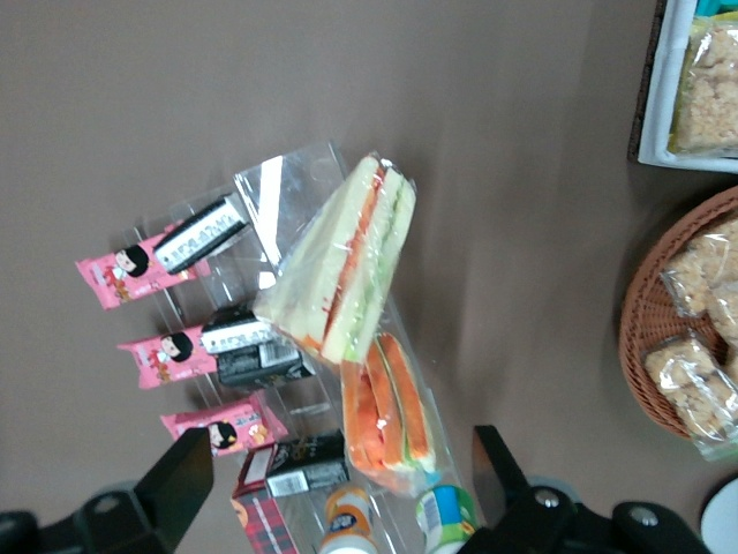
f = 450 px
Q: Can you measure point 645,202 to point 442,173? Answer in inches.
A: It's about 8.8 inches.
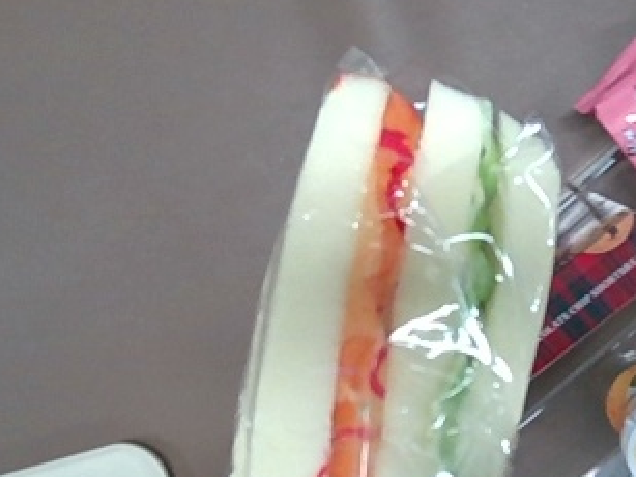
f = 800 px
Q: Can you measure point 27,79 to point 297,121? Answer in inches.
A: It's about 8.0 inches.
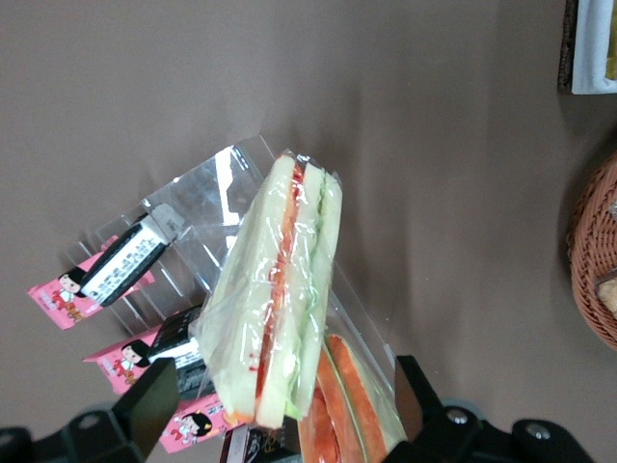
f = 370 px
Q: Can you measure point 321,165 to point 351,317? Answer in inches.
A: It's about 7.3 inches.
